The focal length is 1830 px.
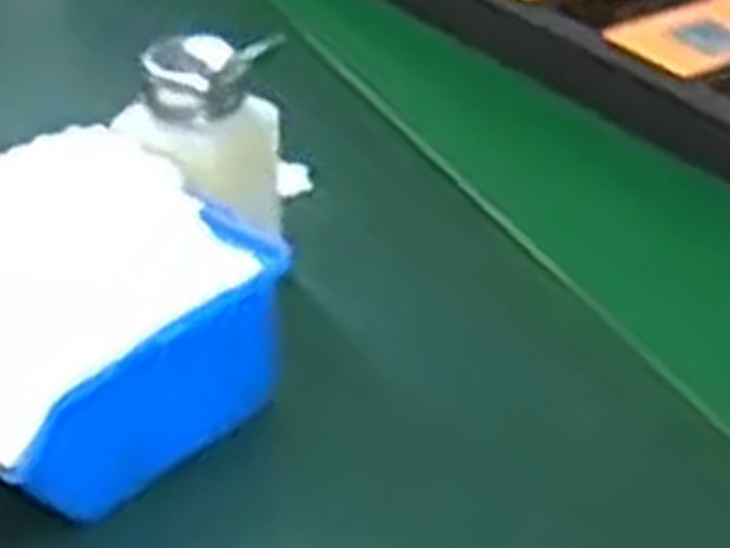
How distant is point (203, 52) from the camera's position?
27.87 inches

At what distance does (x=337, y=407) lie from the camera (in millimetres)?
686

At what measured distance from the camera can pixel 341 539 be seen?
632 mm

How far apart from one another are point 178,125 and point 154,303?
0.108 m

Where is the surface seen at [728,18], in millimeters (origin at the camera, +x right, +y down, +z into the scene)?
(195, -137, 971)

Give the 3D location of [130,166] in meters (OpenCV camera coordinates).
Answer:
(-0.087, -0.040, 0.681)

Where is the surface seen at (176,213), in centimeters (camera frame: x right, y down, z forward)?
(-6.9, -2.2, 67.2)

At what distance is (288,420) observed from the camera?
2.240 feet

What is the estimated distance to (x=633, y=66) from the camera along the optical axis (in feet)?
2.887

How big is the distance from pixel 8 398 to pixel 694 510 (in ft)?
0.774

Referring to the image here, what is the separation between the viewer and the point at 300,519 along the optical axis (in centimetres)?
64.1

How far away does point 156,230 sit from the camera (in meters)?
0.653

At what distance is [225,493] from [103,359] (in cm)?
7.8

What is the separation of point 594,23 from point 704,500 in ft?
1.236

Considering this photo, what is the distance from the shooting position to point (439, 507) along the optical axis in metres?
0.643

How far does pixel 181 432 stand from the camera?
65.4 cm
